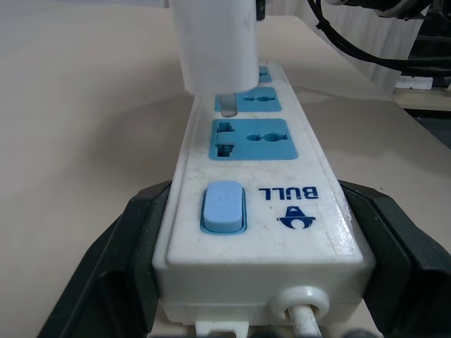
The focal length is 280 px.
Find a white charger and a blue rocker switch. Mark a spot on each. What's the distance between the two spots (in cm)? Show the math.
White charger: pixel (214, 46), depth ≈ 7.3 cm
Blue rocker switch: pixel (223, 208), depth ≈ 7.7 cm
Offset in the image plane ≈ 4.4 cm
Depth offset = 7.7 - 7.3 = 0.4 cm
Total distance = √(offset in the image plane² + depth offset²) = √(4.4² + 0.4²) = 4.4 cm
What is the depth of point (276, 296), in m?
0.074
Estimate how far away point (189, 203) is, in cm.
8.3
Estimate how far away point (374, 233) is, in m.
0.070
